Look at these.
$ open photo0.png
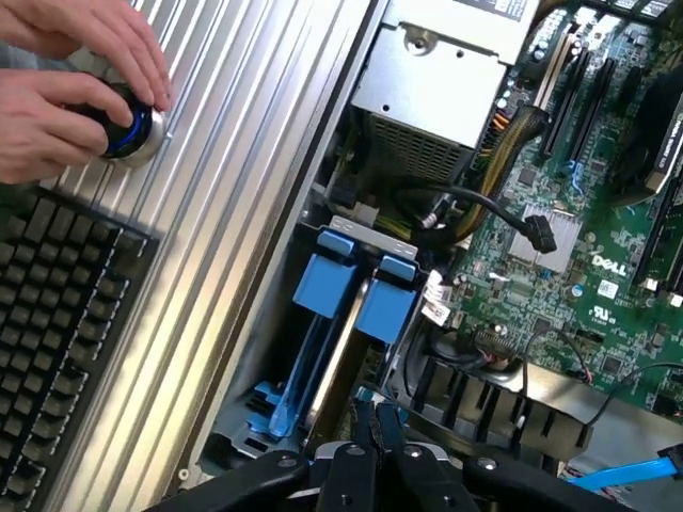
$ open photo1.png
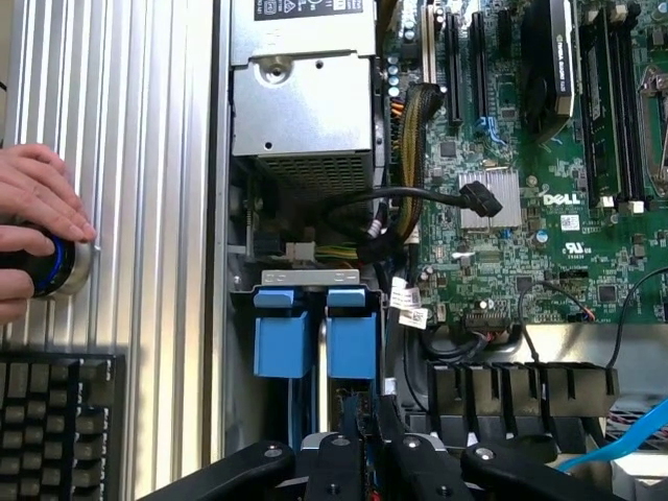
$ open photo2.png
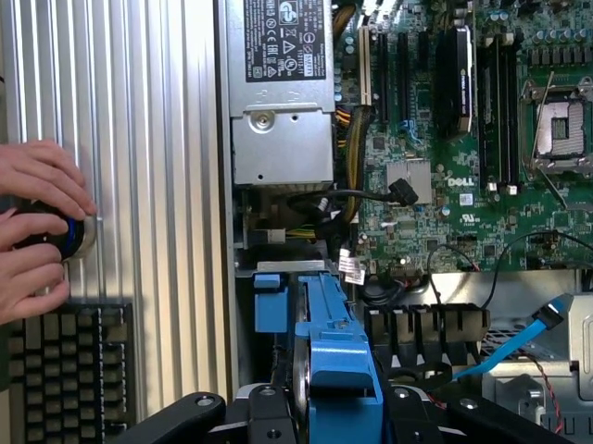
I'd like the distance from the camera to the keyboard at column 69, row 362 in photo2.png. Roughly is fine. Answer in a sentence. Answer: The camera is 15 inches from the keyboard at column 69, row 362 in photo2.png.
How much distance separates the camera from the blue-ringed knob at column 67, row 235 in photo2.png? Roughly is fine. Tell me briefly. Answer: Close to 15 inches.
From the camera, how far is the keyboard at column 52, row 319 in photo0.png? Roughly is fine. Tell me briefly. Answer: About 14 inches.
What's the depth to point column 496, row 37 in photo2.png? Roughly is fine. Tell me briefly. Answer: Estimated at 14 inches.
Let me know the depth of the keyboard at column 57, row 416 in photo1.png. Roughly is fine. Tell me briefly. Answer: Roughly 12 inches from the viewpoint.
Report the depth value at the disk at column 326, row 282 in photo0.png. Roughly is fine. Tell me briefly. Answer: About 8 inches from the camera.
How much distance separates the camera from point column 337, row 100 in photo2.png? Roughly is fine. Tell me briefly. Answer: Maybe 15 inches.
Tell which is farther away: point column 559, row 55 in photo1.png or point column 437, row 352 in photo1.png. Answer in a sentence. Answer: Point column 437, row 352 in photo1.png is more distant.
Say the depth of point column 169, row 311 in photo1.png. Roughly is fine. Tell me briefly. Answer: 14 inches or so.
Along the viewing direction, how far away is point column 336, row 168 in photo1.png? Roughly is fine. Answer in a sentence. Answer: It's about 8 inches away.
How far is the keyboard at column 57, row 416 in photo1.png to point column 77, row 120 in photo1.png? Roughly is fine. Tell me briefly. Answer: Around 10 inches, point to point.
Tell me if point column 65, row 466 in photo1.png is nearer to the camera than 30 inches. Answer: yes
